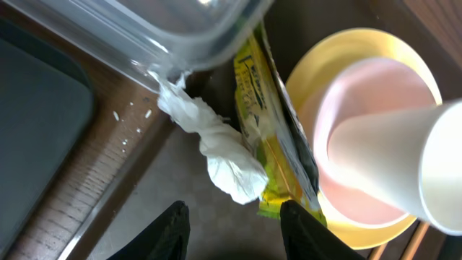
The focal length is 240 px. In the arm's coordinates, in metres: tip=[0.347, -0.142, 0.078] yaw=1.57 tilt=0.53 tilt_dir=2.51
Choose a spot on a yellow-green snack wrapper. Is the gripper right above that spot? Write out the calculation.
Yellow-green snack wrapper: at (263, 144)
Spot straight below the gripper: (194, 172)
Gap right in the image ≈ 0.039 m
Gap up in the image ≈ 0.023 m
Image right, in the arm's axes = (cos(yaw), sin(yaw)) = (cos(1.57), sin(1.57)) = (0.001, 1.000)
Image up, in the arm's axes = (-sin(yaw), cos(yaw)) = (-1.000, 0.001)
Move = gap right × image right + gap up × image up = 0.039 × (0.001, 1.000) + 0.023 × (-1.000, 0.001) = (-0.023, 0.039) m
Target = tip + move = (0.347, -0.142) + (-0.023, 0.039) = (0.324, -0.103) m
Distance to move = √((-0.023)² + 0.039²) = 0.045 m
Lined up (within 0.02 m)? 0.045 ≥ 0.02, so no
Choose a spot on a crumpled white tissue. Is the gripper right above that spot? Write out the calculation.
Crumpled white tissue: at (225, 165)
Spot straight below the gripper: (194, 172)
Gap right in the image ≈ 0.015 m
Gap up in the image ≈ 0.010 m
Image right, in the arm's axes = (cos(yaw), sin(yaw)) = (cos(1.57), sin(1.57)) = (0.001, 1.000)
Image up, in the arm's axes = (-sin(yaw), cos(yaw)) = (-1.000, 0.001)
Move = gap right × image right + gap up × image up = 0.015 × (0.001, 1.000) + 0.010 × (-1.000, 0.001) = (-0.010, 0.015) m
Target = tip + move = (0.347, -0.142) + (-0.010, 0.015) = (0.337, -0.127) m
Distance to move = √((-0.010)² + 0.015²) = 0.018 m
Lined up (within 0.02 m)? 0.018 < 0.02, so yes
